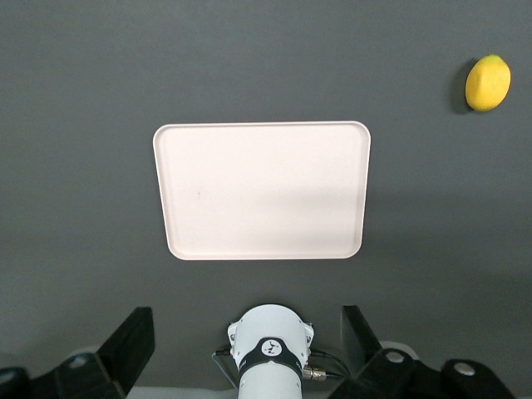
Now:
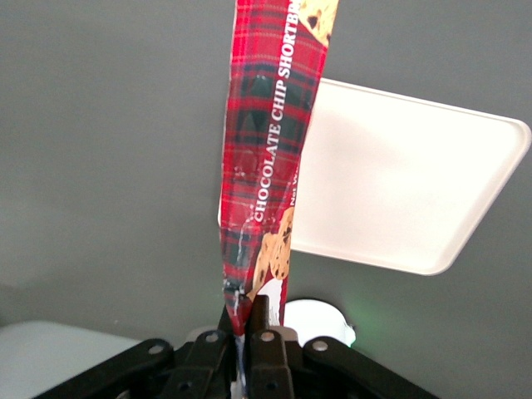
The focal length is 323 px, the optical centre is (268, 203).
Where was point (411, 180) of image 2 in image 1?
[301, 182]
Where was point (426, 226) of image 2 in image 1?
[328, 217]
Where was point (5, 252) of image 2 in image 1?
out of view
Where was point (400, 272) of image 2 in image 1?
[325, 262]
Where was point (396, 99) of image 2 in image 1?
[264, 125]
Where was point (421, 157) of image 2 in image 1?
[300, 163]
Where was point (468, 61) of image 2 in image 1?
[302, 88]
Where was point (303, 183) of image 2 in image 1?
[221, 205]
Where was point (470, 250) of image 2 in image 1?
[372, 228]
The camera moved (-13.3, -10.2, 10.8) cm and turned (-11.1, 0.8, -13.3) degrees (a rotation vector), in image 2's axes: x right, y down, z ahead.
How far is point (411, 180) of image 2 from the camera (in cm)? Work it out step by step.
In image 1: (301, 182)
Lens distortion: small
Without the rotation = (301, 182) rotated by (11.1, -0.8, 13.3) degrees = (309, 126)
Disparity in x = 309 - 411 = -102 px
Pixels from centre = 309 - 268 = 41 px
Depth = (focal length × move right - pixels from centre × move ahead) / disparity = (323 × (-13.3) - 41 × 10.8) / (-102) = (-4295.9 - 442.8) / (-102) = -4738.7 / (-102) = 46.5 cm
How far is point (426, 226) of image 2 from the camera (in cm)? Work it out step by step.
In image 1: (328, 217)
Lens distortion: small
Without the rotation = (328, 217) rotated by (11.1, -0.8, 13.3) degrees = (326, 168)
Disparity in x = 326 - 426 = -100 px
Pixels from centre = 326 - 268 = 58 px
Depth = (focal length × move right - pixels from centre × move ahead) / disparity = (323 × (-13.3) - 58 × 10.8) / (-100) = (-4295.9 - 626.4) / (-100) = -4922.3 / (-100) = 49.2 cm
